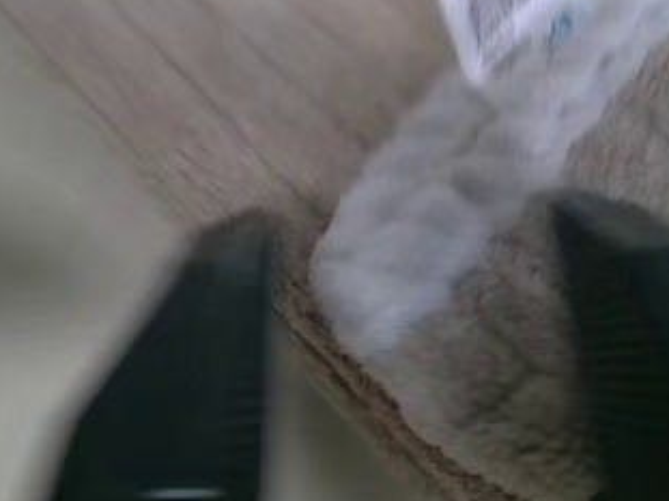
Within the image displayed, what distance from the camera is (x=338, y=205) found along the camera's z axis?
10.8 cm

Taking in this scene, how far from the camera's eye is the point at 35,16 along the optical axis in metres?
0.14

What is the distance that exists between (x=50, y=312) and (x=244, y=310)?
55 millimetres

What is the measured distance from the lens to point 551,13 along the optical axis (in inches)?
4.32

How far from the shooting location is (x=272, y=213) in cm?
11.8

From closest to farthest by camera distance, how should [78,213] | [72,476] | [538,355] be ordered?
[72,476], [538,355], [78,213]

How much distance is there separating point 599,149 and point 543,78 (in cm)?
1.1

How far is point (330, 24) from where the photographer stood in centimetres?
13.6

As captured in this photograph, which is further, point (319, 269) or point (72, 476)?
point (319, 269)

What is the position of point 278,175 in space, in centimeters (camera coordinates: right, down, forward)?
(-0.8, -1.1, 12.2)

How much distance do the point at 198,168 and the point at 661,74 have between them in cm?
6.5

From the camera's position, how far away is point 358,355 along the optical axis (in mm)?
95

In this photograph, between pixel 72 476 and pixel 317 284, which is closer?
pixel 72 476

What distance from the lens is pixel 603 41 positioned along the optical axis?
0.11 m

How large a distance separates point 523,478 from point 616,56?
5.5 cm

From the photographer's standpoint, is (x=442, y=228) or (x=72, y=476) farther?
(x=442, y=228)

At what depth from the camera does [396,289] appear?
9.5 centimetres

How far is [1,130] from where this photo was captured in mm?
133

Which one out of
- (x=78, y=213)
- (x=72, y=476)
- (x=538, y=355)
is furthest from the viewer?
(x=78, y=213)

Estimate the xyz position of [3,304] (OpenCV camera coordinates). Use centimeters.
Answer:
(-4.7, 0.8, 12.2)

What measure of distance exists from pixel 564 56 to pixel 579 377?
45mm

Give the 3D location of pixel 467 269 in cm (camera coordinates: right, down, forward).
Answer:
(1.5, 0.2, 9.5)
